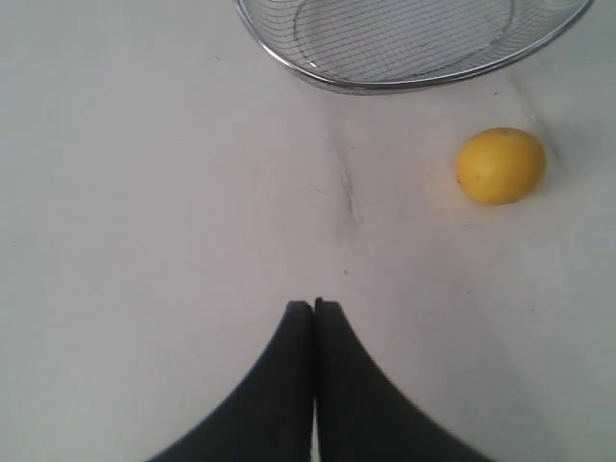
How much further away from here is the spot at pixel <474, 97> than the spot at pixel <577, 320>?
~6.5 cm

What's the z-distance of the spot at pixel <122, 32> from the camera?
~40.1 cm

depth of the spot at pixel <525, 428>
~30.9 cm

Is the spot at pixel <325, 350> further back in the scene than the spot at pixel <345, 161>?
No

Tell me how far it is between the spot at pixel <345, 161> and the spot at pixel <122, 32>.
~21.7 cm

